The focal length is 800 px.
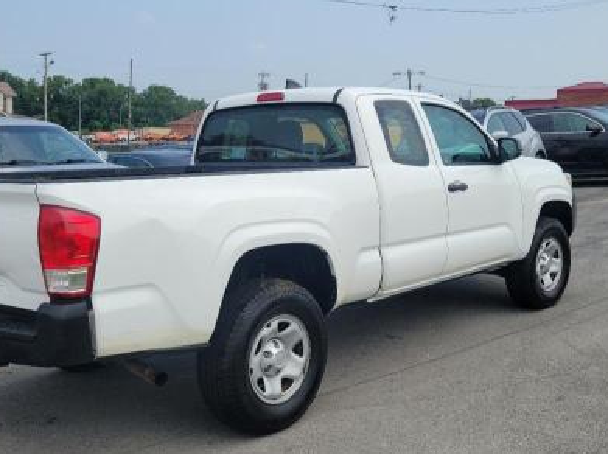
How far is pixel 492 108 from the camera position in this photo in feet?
48.5

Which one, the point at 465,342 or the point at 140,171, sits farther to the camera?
the point at 465,342

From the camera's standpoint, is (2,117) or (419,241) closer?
(419,241)

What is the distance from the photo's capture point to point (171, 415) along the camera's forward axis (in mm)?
4511

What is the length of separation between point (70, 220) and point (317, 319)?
1497mm

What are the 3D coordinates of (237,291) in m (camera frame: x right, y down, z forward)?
(-0.34, 0.33, 4.10)

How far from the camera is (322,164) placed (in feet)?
16.0

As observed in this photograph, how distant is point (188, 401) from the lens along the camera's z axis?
475cm

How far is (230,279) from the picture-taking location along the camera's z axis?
4174 mm

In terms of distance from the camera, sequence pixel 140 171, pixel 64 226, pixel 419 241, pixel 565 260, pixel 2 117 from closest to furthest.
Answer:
pixel 64 226 < pixel 140 171 < pixel 419 241 < pixel 565 260 < pixel 2 117

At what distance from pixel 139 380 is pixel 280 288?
1.58 meters

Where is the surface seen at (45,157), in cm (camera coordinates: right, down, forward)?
(-291, -78, 908)

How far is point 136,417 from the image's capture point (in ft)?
14.8

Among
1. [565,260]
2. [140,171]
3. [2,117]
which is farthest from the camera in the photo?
[2,117]

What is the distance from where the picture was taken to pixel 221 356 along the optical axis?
3860mm

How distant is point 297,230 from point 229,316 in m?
0.61

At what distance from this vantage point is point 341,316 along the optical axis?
22.1ft

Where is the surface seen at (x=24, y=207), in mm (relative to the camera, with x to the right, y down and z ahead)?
(-1224, -85, 3516)

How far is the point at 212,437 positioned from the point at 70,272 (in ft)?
4.22

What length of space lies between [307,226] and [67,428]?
5.62 ft

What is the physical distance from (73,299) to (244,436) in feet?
4.07

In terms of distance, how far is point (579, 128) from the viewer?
697 inches

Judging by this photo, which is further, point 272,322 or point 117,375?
point 117,375
